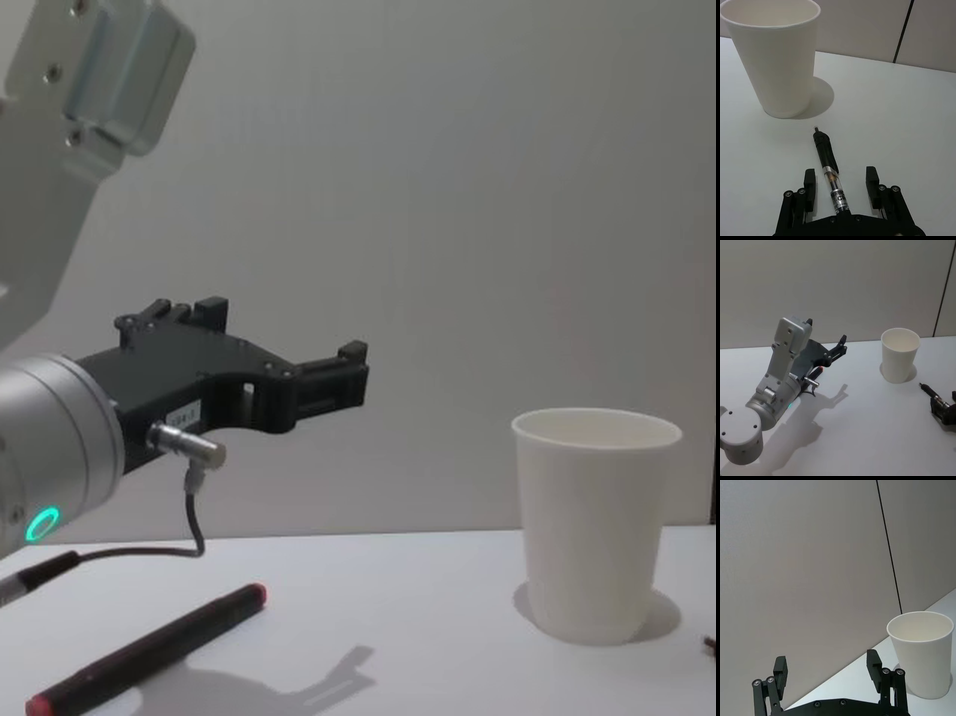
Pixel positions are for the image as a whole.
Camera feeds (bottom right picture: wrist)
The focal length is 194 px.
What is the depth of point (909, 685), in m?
0.30
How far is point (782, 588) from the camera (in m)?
0.33
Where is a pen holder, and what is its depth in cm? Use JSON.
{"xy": [922, 659], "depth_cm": 25.4}
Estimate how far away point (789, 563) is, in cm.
32.7
